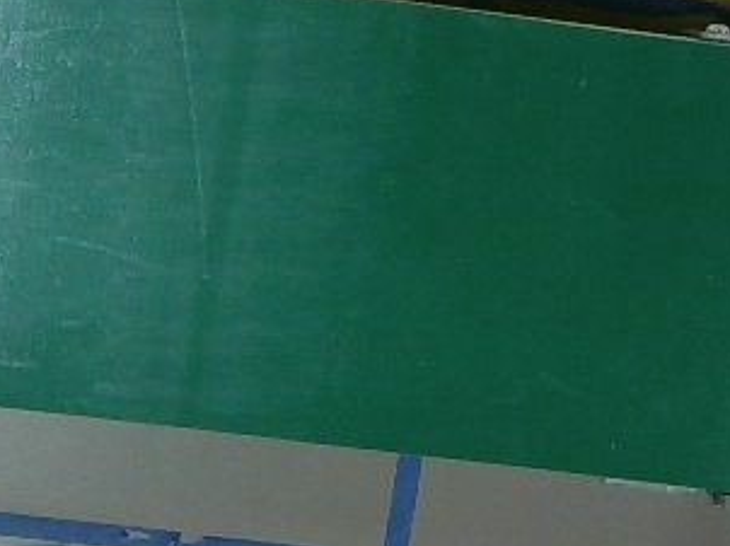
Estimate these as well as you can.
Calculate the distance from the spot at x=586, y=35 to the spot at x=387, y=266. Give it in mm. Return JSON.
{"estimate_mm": 99}
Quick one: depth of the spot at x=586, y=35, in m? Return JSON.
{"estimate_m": 0.355}
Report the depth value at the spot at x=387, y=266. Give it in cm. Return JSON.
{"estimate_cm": 37.4}
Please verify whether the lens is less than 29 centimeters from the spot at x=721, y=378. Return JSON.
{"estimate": false}
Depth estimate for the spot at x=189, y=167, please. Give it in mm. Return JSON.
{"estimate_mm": 362}
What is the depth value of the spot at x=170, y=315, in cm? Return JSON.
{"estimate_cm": 37.6}
